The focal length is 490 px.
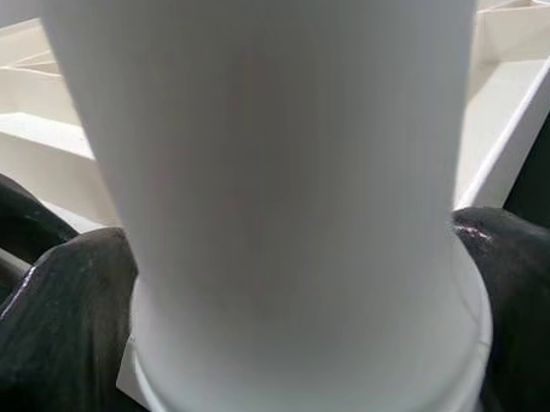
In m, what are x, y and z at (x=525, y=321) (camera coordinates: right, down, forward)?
(0.033, 0.015, 0.067)

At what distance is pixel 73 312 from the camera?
0.205 feet

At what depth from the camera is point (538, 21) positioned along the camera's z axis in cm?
30.6

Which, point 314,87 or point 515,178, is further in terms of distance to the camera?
point 515,178

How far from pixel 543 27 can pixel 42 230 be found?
307mm

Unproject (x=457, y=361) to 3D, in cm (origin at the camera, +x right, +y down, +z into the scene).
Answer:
(2.4, 2.0, 6.5)

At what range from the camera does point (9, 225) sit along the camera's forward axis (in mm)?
159

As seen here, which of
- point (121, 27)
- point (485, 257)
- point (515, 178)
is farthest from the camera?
point (515, 178)

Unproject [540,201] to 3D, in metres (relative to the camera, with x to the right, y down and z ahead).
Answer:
(0.106, -0.002, 0.200)

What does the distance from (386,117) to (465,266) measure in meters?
0.03

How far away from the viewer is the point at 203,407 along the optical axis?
6.1 cm

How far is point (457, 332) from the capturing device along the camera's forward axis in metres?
0.07

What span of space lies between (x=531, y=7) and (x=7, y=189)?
1.022 feet

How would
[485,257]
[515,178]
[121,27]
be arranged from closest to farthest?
1. [121,27]
2. [485,257]
3. [515,178]

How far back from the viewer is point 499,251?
73mm

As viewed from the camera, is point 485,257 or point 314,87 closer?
point 314,87

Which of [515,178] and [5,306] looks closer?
[5,306]

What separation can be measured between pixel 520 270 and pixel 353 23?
41 mm

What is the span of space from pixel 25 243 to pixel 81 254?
0.10 metres

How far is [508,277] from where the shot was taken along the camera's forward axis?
0.230 ft

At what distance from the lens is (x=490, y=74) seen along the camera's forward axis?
0.30 meters

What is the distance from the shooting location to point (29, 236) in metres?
0.16

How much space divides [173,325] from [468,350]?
0.04 m
